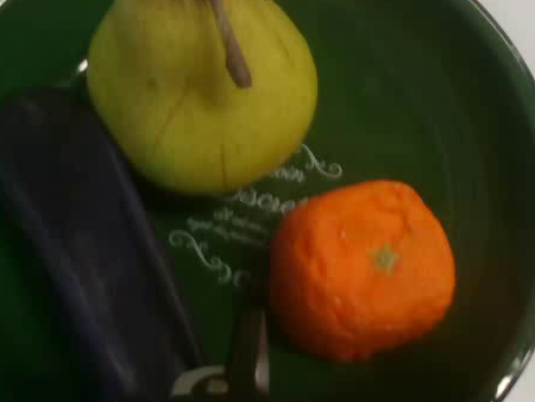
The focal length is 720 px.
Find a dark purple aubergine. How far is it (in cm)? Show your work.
Position in the image: (88, 238)
Endpoints: (43, 267), (146, 218)
Span in pixels = sqrt((146 - 43)^2 + (267 - 218)^2) = 114 px
Real span: about 3.4 cm
Distance from the camera = focal length * real span / span in pixels = 720 * 3.4 / 114 = 21.5 cm
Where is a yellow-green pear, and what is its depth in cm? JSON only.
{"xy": [200, 82], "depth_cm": 21.3}
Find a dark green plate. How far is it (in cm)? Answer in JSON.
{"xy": [467, 58], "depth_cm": 27.5}
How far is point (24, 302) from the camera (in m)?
0.246
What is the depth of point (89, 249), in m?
0.218
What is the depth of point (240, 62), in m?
0.201
